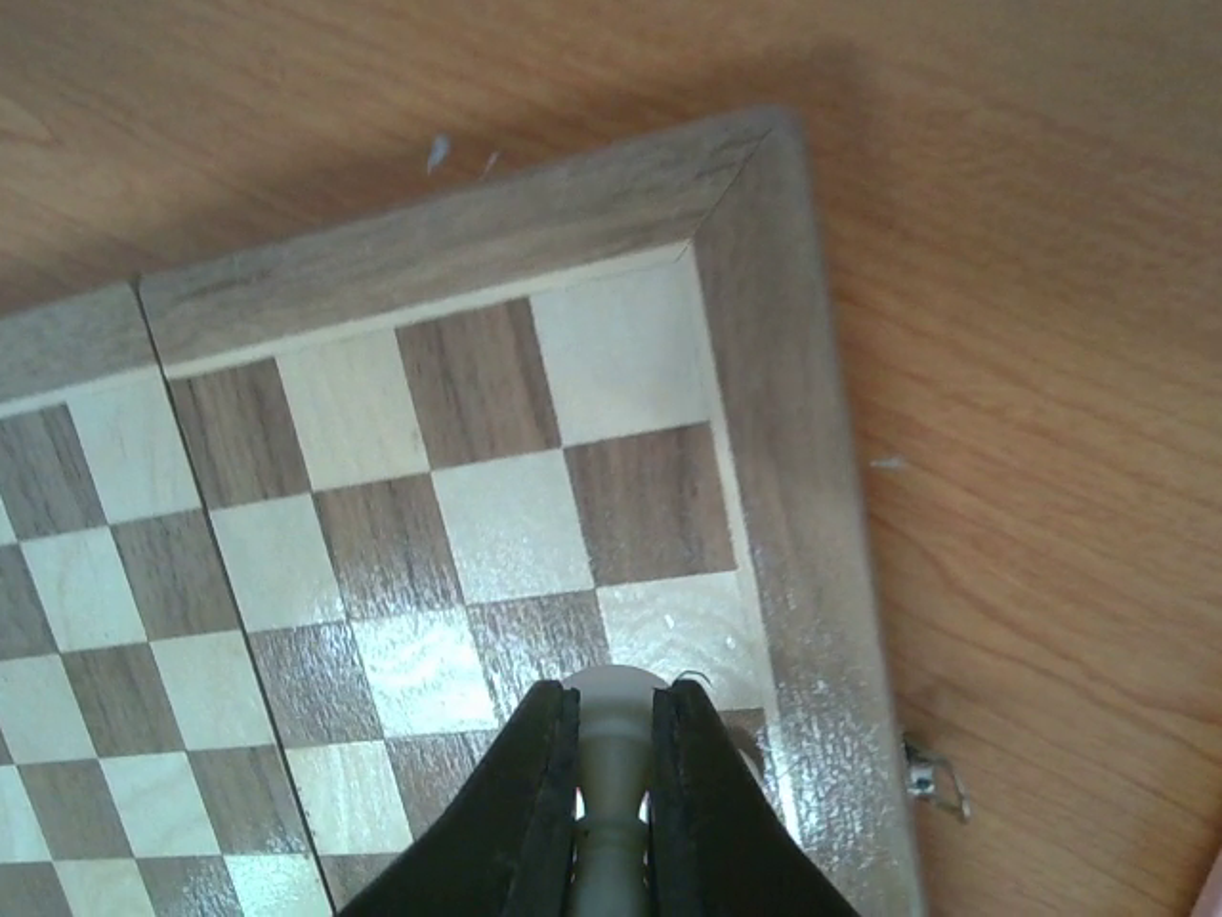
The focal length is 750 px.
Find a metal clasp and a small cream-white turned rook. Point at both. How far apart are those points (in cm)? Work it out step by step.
Metal clasp: at (944, 793), depth ≈ 16.7 cm
Small cream-white turned rook: at (613, 868), depth ≈ 7.5 cm
Gap in the image plane ≈ 8.2 cm
Depth gap = 16.7 - 7.5 = 9.2 cm
Distance = sqrt(gap in the image plane^2 + depth gap^2) = sqrt(8.2^2 + 9.2^2) = 12.3 cm
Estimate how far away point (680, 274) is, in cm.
13.9
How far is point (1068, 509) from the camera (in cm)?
15.6
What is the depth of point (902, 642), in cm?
17.0
